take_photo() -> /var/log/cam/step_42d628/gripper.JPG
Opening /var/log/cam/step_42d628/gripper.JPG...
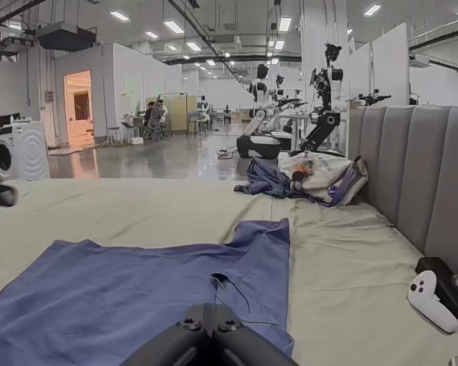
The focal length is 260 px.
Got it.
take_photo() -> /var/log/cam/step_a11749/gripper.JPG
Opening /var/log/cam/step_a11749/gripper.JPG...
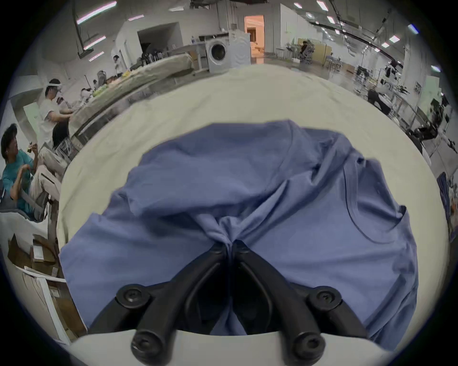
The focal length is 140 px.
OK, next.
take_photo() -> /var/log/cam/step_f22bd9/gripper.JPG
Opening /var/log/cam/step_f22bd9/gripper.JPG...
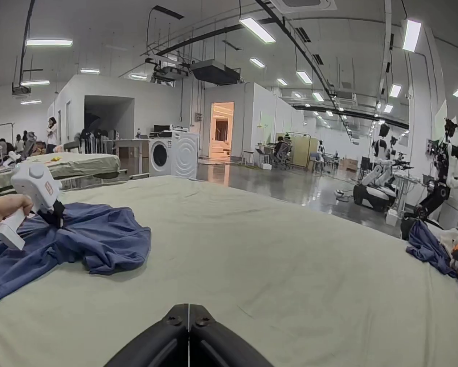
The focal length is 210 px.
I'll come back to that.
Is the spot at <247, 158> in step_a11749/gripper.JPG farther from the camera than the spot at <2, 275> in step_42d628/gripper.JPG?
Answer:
nope
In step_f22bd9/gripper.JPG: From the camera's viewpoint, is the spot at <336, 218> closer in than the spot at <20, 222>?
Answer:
nope
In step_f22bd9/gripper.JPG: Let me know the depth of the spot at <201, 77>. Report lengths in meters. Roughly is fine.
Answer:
7.10 m
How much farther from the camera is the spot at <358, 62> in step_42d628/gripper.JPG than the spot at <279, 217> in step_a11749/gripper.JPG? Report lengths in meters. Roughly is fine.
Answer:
3.19 m
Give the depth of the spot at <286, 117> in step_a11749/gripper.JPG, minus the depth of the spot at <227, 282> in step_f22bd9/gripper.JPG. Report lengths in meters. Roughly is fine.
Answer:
-0.14 m
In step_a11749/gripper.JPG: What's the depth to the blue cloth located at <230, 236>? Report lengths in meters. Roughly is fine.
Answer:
0.10 m
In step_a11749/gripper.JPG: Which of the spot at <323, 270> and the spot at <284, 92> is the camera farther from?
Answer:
the spot at <284, 92>
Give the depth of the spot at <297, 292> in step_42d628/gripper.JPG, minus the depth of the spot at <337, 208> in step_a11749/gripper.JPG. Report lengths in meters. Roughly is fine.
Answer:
0.31 m
